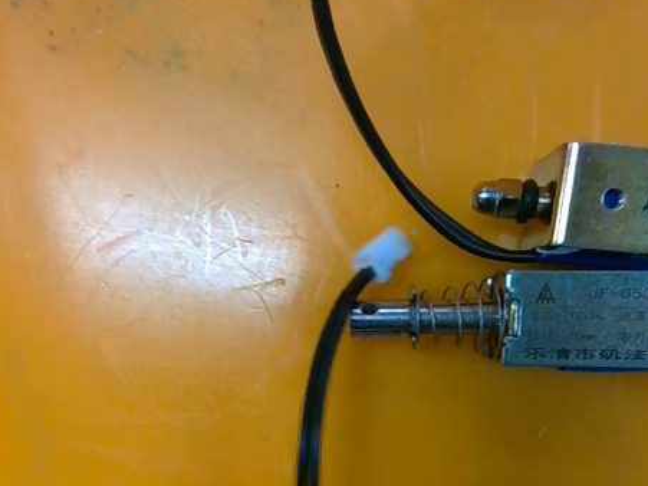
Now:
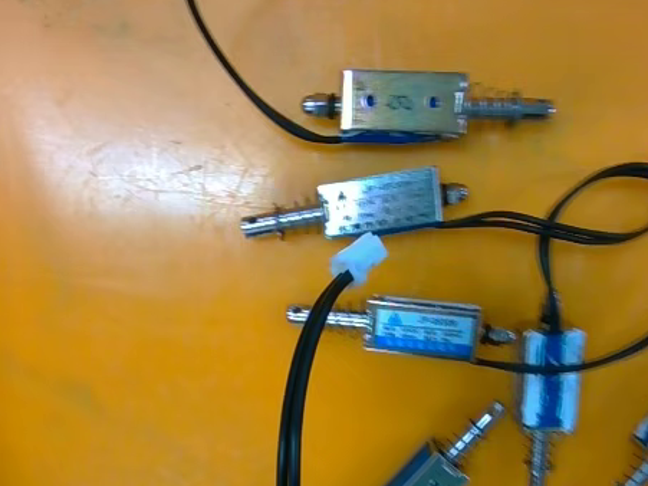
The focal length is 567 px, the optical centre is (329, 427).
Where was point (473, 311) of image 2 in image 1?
out of view
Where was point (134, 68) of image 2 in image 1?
[187, 120]
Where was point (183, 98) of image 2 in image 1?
[263, 171]
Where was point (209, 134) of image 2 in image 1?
[300, 230]
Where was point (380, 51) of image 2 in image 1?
[603, 115]
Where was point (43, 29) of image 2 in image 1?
[46, 53]
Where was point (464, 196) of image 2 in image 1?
out of view
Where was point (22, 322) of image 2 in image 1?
out of view
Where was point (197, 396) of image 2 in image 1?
out of view
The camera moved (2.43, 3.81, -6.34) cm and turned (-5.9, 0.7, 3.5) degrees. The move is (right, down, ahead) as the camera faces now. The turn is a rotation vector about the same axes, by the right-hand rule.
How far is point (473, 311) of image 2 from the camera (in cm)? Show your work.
In image 1: out of view, so can't triangulate
Estimated depth ≈ 14.5 cm
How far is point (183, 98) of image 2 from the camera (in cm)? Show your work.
In image 1: (263, 171)
Lens distortion: small
Corrected for the turn = (263, 171) rotated by (5.9, -0.7, -3.5) degrees = (234, 102)
Disparity in x = 234 - 183 = 51 px
Pixels from centre = 234 - 329 = -95 px
Depth = (focal length × move right - pixels from centre × move ahead) / disparity = (567 × 2.43 - (-95) × (-6.34)) / 51 = (1377.81 - 602.3) / 51 = 775.51 / 51 = 15.2 cm
